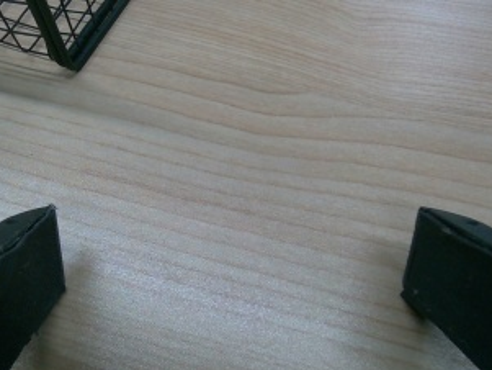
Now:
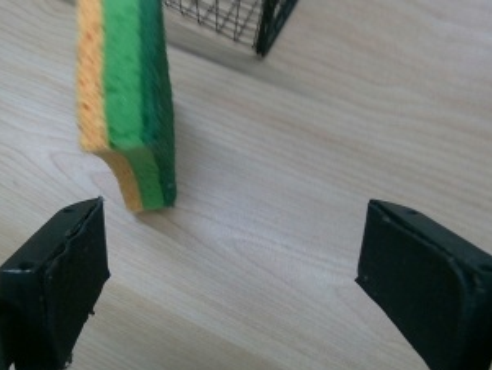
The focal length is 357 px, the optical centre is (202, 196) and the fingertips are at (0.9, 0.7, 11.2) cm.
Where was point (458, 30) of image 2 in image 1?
[383, 5]
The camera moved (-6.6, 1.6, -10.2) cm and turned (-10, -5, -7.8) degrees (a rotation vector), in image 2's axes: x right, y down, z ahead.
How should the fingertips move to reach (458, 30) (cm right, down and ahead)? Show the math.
Same point in image 1: (383, 5)
Lens distortion: small
Corrected for the turn = (383, 5) rotated by (10, 5, 7.8) degrees = (483, -64)
Disparity in y = -64 − 30 = -94 px
Pixels from centre = -64 − 196 = -260 px
Depth = (focal length × move down − pixels from centre × move ahead) / disparity = (357 × 1.6 − (-260) × (-10.2)) / (-94) = (571.2 − 2652) / (-94) = -2080.8 / (-94) = 22.1 cm
Right of the camera ≈ 16.1 cm
Down from the camera ≈ -10.4 cm
Offset = (right, down, depth) − fingertips = (16.1, -10.4, 22.1) − (0.9, 0.7, 11.2) = (15.2, -11.1, 10.9) cm
Between the fingers? no
